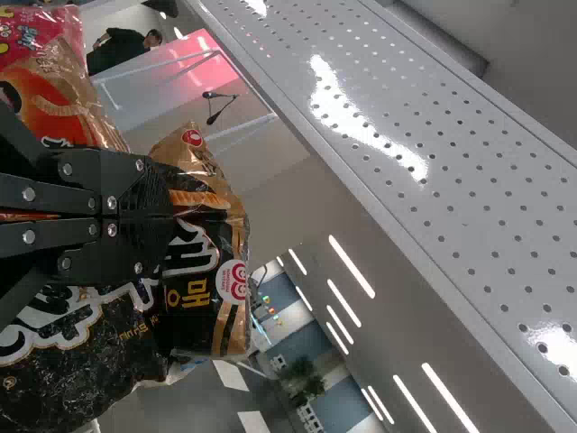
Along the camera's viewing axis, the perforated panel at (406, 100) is 352 millimeters out.
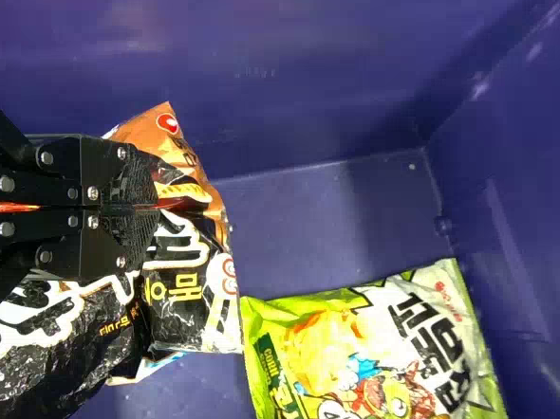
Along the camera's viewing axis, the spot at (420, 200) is 285 millimeters out.
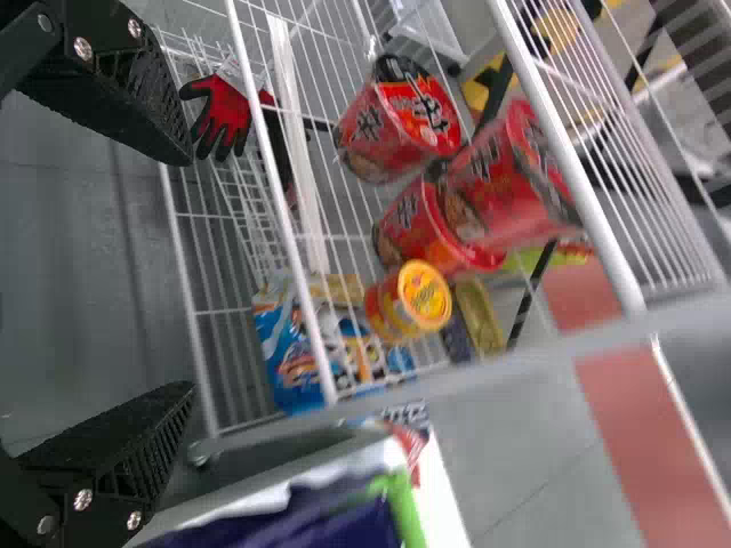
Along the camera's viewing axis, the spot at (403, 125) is 493 millimeters out.
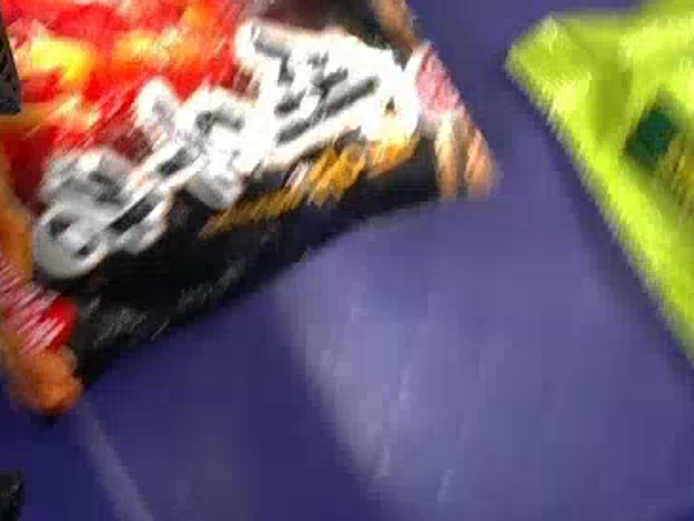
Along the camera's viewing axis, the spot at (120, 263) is 271 millimeters out.
